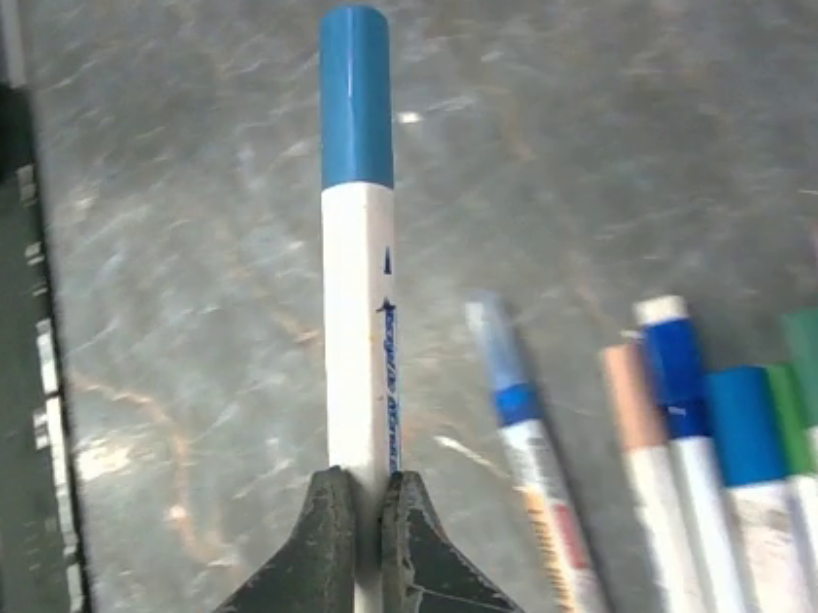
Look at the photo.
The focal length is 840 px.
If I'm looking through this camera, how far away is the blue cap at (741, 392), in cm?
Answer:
22.0 centimetres.
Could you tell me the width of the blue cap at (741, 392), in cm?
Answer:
1.5 centimetres.
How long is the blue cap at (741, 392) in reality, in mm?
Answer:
30 millimetres.
